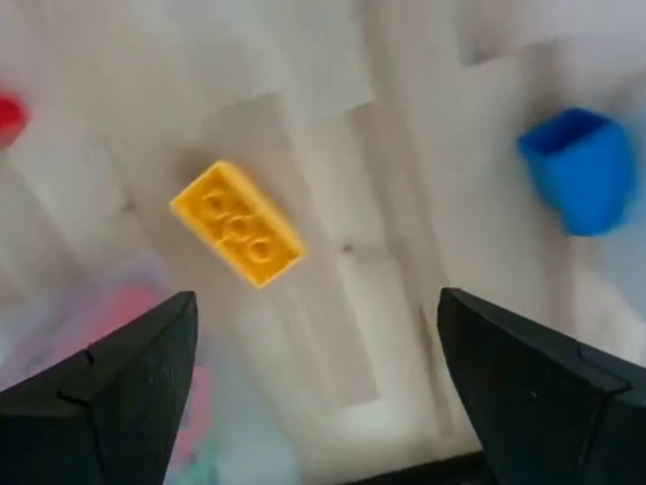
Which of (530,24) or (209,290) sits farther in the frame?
(209,290)

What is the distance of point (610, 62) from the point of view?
0.217m

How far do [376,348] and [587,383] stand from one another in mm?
226

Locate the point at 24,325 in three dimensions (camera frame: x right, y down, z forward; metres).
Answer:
(-0.182, 0.051, 0.251)

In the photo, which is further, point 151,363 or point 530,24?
point 530,24

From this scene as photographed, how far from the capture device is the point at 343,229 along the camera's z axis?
244 mm

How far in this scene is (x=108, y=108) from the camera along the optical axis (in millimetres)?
200

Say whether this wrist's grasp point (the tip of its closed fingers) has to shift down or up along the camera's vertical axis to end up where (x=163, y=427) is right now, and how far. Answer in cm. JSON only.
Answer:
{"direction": "down", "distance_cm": 1.7}

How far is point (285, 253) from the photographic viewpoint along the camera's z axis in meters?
0.223

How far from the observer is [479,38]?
0.674ft

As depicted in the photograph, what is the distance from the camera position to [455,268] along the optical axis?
0.263m

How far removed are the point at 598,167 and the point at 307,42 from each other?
14.3cm

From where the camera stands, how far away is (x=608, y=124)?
200mm

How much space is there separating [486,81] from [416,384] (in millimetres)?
197

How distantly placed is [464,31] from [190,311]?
181 millimetres

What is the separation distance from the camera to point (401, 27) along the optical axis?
199 millimetres

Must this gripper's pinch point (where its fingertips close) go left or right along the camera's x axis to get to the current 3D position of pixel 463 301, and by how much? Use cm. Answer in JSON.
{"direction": "right", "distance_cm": 3.0}

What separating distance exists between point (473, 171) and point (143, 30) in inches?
6.88

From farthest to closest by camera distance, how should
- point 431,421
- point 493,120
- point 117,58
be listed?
point 431,421 → point 493,120 → point 117,58

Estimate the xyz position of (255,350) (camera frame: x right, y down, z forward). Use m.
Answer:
(-0.044, 0.069, 0.278)

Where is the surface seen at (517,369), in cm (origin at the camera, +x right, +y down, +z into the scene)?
(3.4, 2.2, 7.9)

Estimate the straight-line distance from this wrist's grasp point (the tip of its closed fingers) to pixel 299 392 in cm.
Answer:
20.8

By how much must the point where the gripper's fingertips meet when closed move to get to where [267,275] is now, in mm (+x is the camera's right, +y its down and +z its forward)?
(-31, -1, 117)

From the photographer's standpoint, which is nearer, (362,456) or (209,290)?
(209,290)

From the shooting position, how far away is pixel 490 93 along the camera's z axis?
218 millimetres

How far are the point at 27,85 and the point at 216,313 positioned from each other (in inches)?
6.05

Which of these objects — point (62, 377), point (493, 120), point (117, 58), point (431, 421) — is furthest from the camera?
point (431, 421)
